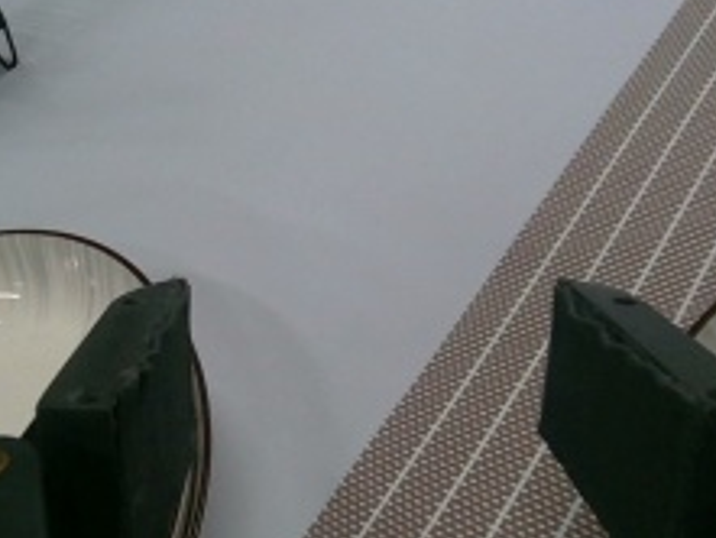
The distance from the camera to the point at 445,273 comes out to 21.5 cm.
The estimated depth of the point at 681,98 from the camera is 24.0 cm.
Between the point at 244,69 and the point at 471,222, the one more in the foreground is the point at 471,222.
When the point at 267,189 and the point at 669,484 are compared by camera distance, the farther is the point at 267,189.
The camera sees the point at 176,205 at a depth of 27.0 cm.
